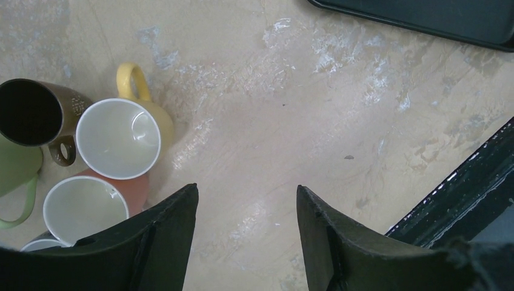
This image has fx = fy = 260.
If the image is revealed gradually from the bottom up, which of the green mug at pixel (20, 157) or the brown mug at pixel (43, 107) appears last? The brown mug.
Pulling the green mug at pixel (20, 157) to centre it in the picture: is the trailing edge its left or right side? Left.
Seen from the wrist camera, should the robot steer its gripper right or left to retreat from the green mug at pixel (20, 157)? Right.
